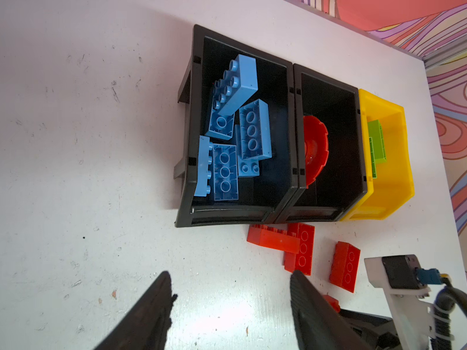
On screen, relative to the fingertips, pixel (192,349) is lower.
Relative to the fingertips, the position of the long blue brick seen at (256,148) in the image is higher.
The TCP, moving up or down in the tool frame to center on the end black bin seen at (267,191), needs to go 1.7 inches down.
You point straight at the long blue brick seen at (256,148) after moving 1.2 inches right and 0.3 inches up.
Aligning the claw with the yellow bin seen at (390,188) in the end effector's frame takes 11.1 inches right and 3.7 inches down.
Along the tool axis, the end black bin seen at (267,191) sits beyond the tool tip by 5.8 inches.
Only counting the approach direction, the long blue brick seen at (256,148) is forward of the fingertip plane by 6.1 inches.
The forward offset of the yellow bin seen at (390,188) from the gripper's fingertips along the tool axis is 9.2 inches.
